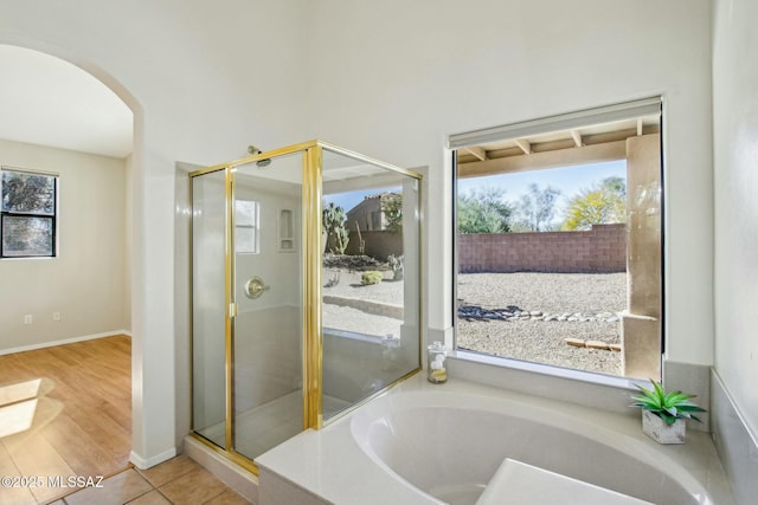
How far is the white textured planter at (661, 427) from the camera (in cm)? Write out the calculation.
Edges: (641, 423), (685, 434)
Actual size: about 18.7 cm
Apparent size = sqrt((685 - 641)^2 + (434 - 423)^2) = 45 px
Focal length: about 360 px
Distance from the camera = focal length * actual size / apparent size = 360 * 18.7 / 45 = 149.6 cm
